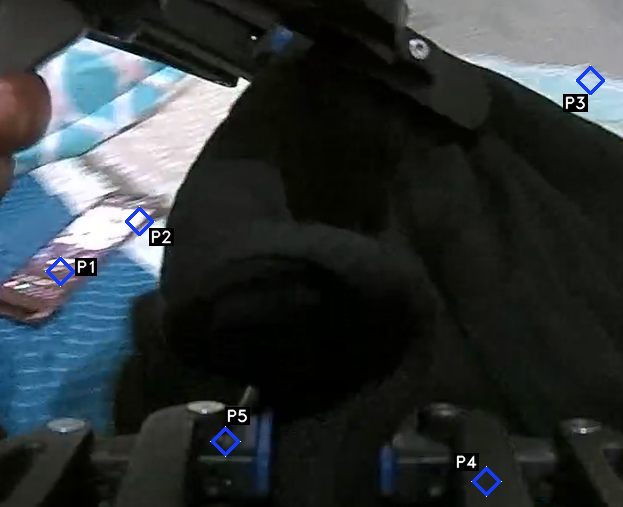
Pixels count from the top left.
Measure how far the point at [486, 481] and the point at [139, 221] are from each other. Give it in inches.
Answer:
16 inches.
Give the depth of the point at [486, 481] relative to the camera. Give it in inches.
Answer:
3 inches.
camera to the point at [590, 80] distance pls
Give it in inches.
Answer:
19 inches.
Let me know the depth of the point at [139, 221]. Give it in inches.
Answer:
18 inches.
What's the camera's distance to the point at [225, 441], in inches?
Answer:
4 inches.
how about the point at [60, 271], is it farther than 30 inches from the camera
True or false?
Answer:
False.
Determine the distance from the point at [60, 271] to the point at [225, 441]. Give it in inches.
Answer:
14 inches.
